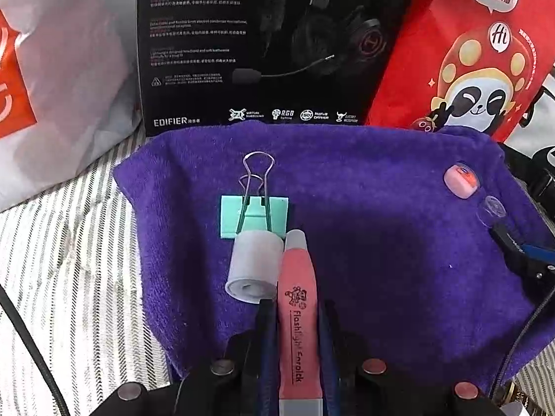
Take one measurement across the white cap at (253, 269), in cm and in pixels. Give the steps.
Actual size ≈ 4.0 cm
Opposite edges: (247, 303), (262, 229)
Size in the image = sqrt((262 - 247)^2 + (303 - 229)^2) = 76 px
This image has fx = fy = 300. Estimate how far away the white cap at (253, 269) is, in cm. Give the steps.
Distance = focal length * actual size / size in the image = 300 * 4.0 / 76 = 15.8 cm
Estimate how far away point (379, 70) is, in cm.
23.7
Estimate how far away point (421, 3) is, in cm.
17.8
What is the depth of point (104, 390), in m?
0.12
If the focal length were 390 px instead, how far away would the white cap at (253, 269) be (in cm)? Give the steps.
Distance = focal length * actual size / size in the image = 390 * 4.0 / 76 = 20.5 cm
